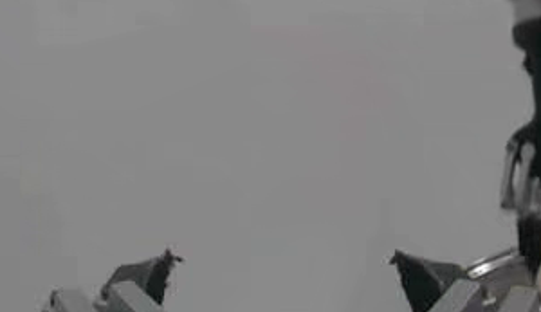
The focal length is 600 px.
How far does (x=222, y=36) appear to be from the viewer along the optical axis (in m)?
0.678

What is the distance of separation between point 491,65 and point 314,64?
0.210 metres

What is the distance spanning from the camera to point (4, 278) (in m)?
0.701

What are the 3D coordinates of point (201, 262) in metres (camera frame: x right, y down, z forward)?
(-0.082, 0.124, 0.700)

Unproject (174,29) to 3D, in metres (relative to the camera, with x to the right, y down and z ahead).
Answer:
(-0.112, -0.146, 0.677)

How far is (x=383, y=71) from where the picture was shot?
0.685 metres

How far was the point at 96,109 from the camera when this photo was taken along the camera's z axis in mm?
685

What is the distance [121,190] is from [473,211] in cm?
41.7

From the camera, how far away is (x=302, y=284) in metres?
0.705

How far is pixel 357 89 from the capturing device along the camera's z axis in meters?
0.686

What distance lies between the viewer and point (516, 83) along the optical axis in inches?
27.44

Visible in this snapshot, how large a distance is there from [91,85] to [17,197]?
6.26 inches

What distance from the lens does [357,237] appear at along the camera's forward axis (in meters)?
0.702

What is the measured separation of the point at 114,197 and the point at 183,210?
82mm

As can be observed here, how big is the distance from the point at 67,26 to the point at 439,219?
19.28 inches

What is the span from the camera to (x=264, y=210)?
696 millimetres

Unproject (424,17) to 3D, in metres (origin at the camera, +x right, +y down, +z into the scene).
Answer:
(0.178, -0.161, 0.683)

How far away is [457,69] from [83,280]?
50.3 centimetres
